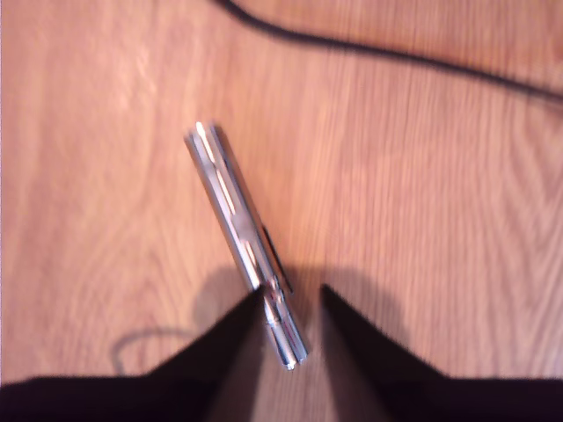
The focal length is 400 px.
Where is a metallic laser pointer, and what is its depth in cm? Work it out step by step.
Position in the image: (252, 251)
Edges: (197, 122), (301, 361)
Size in pixels = √((301 − 197)² + (361 − 122)²) = 261 px
Physical size ≈ 11.7 cm
Distance = focal length × physical size ÷ size in pixels = 400 × 11.7 ÷ 261 = 17.9 cm
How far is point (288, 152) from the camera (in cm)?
18.6
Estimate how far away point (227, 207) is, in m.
0.170
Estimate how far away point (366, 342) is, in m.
0.092
